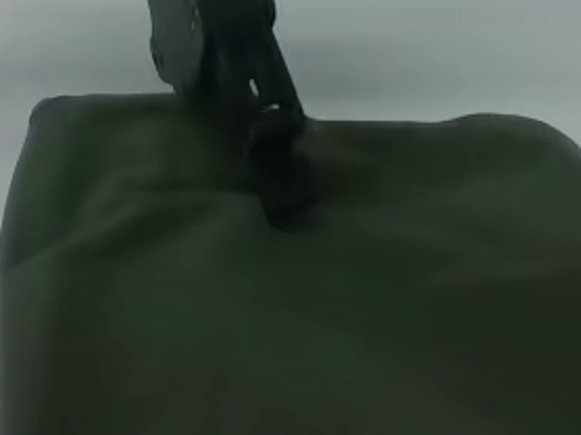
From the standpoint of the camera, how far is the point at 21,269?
0.439 metres

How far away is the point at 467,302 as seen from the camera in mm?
439

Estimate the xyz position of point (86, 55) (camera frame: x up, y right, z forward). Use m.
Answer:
(0.084, -0.106, 0.650)

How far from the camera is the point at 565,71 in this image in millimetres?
658

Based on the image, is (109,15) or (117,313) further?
(109,15)

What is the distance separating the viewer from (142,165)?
50.9cm

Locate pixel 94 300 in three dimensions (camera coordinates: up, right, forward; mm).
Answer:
(-28, -65, 424)

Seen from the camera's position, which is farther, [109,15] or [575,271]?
[109,15]

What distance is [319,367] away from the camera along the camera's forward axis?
1.323ft

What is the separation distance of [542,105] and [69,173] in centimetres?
24.5

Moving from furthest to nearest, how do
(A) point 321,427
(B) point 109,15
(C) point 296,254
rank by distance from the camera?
1. (B) point 109,15
2. (C) point 296,254
3. (A) point 321,427

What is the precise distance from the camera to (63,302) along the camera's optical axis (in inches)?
16.63

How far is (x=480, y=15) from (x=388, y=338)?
355mm

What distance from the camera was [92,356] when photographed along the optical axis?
40.0cm

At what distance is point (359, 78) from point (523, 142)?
4.96 inches

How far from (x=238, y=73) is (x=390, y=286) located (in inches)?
4.41

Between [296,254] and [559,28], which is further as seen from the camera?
[559,28]

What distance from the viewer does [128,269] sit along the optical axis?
440 millimetres

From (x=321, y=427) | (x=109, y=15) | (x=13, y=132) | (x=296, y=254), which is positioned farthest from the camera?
(x=109, y=15)

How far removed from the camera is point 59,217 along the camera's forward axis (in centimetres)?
46.6

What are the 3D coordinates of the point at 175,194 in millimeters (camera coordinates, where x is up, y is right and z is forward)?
(9, -44, 486)

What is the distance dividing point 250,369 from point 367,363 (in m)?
0.037

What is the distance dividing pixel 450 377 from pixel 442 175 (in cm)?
12.5
